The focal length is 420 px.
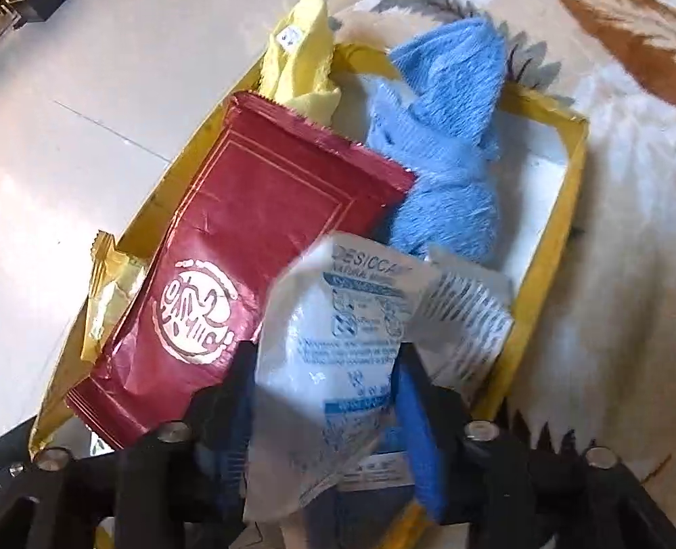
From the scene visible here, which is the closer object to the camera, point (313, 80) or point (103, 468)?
point (103, 468)

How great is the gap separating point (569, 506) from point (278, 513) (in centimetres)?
7.7

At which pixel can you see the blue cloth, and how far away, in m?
(445, 144), 0.145 m

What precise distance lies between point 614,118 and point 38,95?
5.920ft

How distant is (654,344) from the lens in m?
0.152

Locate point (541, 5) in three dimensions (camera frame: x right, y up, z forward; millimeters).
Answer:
(143, 180, 217)

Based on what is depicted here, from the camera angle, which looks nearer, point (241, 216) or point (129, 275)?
point (241, 216)

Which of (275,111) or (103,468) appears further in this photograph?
(275,111)

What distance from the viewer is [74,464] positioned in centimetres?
6.7

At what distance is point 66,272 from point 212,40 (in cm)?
72.2

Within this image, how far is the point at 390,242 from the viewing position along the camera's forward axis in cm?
16.0

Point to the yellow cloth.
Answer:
(303, 63)

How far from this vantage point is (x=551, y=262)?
139 mm

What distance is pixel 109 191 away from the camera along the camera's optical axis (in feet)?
2.906

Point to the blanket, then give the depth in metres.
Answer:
(668, 198), 0.164 metres

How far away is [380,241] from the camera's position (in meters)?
0.159

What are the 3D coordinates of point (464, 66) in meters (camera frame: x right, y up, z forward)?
(0.050, 0.080, 0.144)

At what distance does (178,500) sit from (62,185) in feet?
3.921

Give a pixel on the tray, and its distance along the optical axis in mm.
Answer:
(557, 246), 140 mm

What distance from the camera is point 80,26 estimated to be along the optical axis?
1.335 meters

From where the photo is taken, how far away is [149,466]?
2.64 inches
